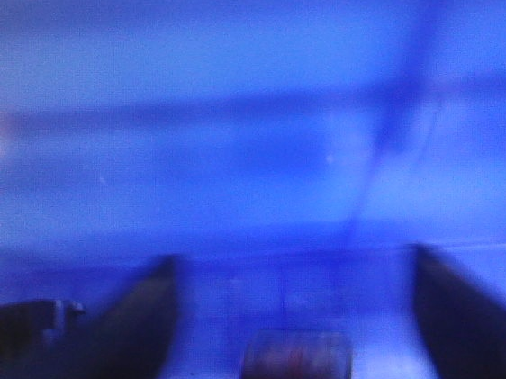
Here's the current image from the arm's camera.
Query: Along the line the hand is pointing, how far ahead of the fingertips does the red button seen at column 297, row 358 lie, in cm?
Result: 2.5
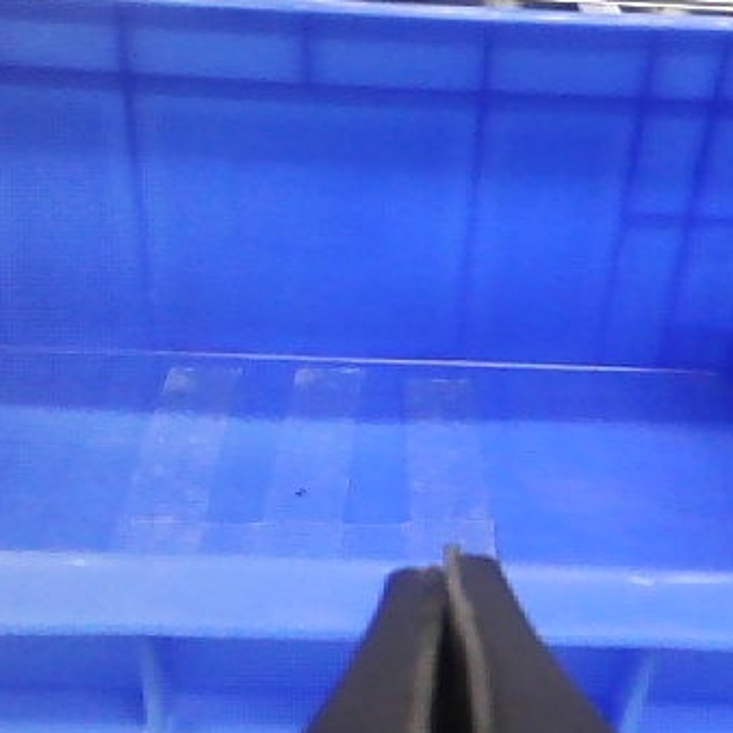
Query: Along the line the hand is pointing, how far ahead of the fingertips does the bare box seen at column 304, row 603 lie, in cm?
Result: 1.4
